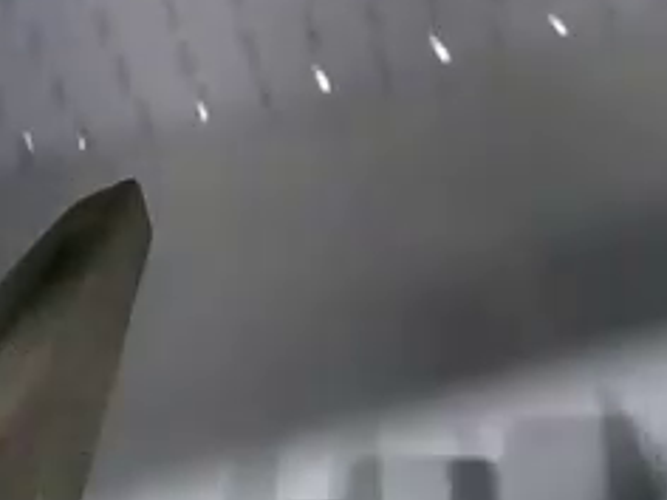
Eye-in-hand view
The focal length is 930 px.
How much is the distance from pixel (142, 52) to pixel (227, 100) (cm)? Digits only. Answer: 3.8
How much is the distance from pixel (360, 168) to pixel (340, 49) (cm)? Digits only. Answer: 4.7
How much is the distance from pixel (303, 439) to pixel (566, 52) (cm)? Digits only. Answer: 19.8
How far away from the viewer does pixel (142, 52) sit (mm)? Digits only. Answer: 354
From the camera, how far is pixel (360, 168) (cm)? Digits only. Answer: 37.4
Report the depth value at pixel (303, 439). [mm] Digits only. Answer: 310
